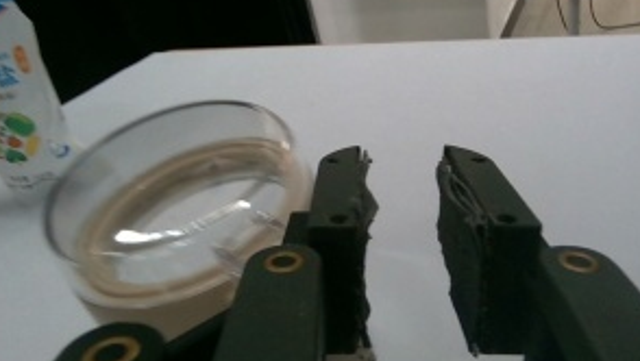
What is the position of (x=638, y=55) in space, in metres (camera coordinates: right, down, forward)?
(0.242, -0.095, 0.333)

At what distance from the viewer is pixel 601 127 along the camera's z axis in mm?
278

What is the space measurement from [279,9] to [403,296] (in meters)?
1.364

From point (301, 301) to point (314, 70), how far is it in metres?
0.429

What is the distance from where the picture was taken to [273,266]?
7.4 centimetres

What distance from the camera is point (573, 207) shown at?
0.767ft

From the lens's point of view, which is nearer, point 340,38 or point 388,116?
point 388,116

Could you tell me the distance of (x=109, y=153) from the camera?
0.180 meters

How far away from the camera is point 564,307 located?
0.060m

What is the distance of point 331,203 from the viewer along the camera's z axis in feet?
0.275

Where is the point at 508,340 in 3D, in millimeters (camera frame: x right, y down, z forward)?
(32, 27, 78)

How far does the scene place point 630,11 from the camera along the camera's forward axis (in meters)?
1.808

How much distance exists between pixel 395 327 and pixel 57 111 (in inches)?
11.70

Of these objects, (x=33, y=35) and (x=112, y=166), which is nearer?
(x=112, y=166)

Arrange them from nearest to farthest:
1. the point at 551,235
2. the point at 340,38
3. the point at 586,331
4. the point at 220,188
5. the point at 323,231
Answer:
the point at 586,331, the point at 323,231, the point at 220,188, the point at 551,235, the point at 340,38

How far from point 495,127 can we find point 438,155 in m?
0.047

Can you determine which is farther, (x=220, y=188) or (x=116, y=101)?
(x=116, y=101)

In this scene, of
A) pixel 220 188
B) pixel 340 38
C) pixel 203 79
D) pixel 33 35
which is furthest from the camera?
pixel 340 38

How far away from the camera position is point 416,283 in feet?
0.743

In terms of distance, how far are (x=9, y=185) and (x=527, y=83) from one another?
1.335ft

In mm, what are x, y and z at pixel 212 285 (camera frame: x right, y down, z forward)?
(-27, 27, 125)

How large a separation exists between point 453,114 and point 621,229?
151mm

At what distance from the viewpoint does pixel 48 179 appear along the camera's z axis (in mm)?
378
